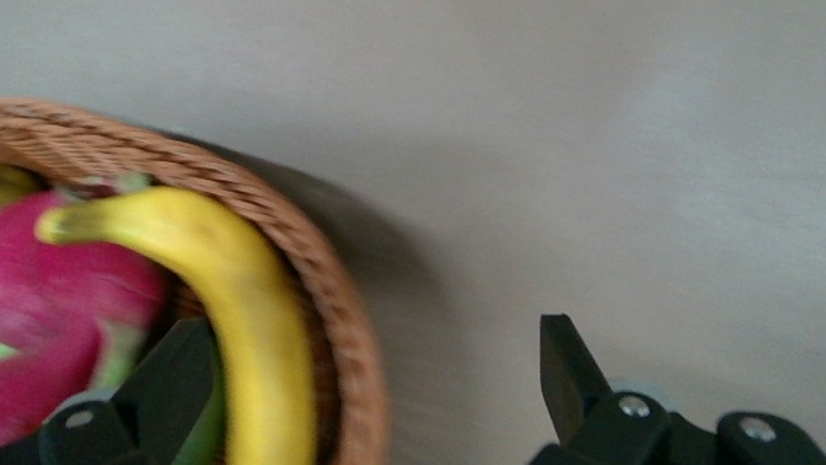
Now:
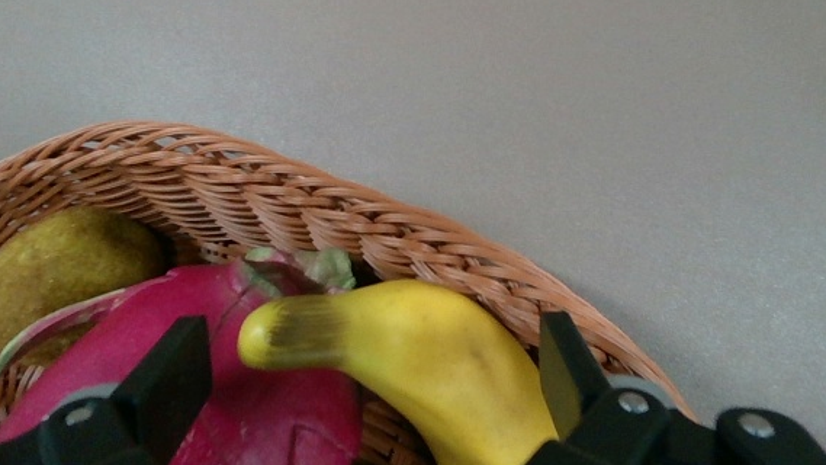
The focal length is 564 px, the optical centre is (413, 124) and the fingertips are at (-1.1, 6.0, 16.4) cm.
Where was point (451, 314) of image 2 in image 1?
[183, 204]
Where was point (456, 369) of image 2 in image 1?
[187, 237]
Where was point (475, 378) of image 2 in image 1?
[201, 241]
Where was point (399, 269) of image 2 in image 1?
[179, 181]
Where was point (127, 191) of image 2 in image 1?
[0, 147]
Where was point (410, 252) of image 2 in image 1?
[174, 169]
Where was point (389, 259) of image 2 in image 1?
[169, 175]
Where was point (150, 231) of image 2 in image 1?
[26, 173]
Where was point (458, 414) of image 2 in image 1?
[191, 262]
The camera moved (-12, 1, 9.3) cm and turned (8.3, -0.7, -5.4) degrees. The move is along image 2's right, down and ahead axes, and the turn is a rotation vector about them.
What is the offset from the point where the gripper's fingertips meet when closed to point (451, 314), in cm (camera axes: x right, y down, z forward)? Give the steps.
Match in image 1: (183, 204)
Lens distortion: small
Corrected for the turn = (183, 204) rotated by (-8.3, 0.7, 5.4) degrees = (174, 266)
Disparity in x = 174 - 451 = -277 px
Pixels from centre = 174 - 413 = -239 px
Depth = (focal length * move right - pixels from centre * move ahead) / disparity = (564 * (-12) - (-239) * 9.3) / (-277) = (-6768 - (-2222.7)) / (-277) = -4545.3 / (-277) = 16.4 cm
Right of the camera = (x - centre x) * depth / focal length = (451 - 413) * 16.4 / 564 = 1.1 cm
Down from the camera = (y - centre y) * depth / focal length = (314 - 124) * 16.4 / 564 = 5.5 cm
From the fingertips = (right, down, depth) - fingertips = (1.1, 5.5, 16.4) - (-1.1, 6.0, 16.4) = (2.2, -0.5, 0.0) cm
Between the fingers? maybe
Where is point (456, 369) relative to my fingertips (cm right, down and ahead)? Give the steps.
Match in image 1: (187, 237)
Lens distortion: small
Corrected for the turn = (187, 237) rotated by (-8.3, 0.7, 5.4) degrees = (173, 302)
Disparity in x = 173 - 456 = -283 px
Pixels from centre = 173 - 413 = -240 px
Depth = (focal length * move right - pixels from centre * move ahead) / disparity = (564 * (-12) - (-240) * 9.3) / (-283) = (-6768 - (-2232)) / (-283) = -4536 / (-283) = 16.0 cm
Right of the camera = (x - centre x) * depth / focal length = (456 - 413) * 16.0 / 564 = 1.2 cm
Down from the camera = (y - centre y) * depth / focal length = (369 - 124) * 16.0 / 564 = 7.0 cm
From the fingertips = (right, down, depth) - fingertips = (1.2, 7.0, 16.0) - (-1.1, 6.0, 16.4) = (2.3, 1.0, -0.4) cm
Between the fingers? maybe
